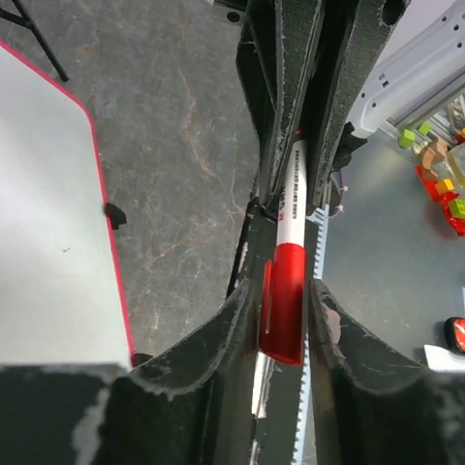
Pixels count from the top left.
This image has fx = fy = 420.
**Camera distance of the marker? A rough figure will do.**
It's 14 centimetres away.

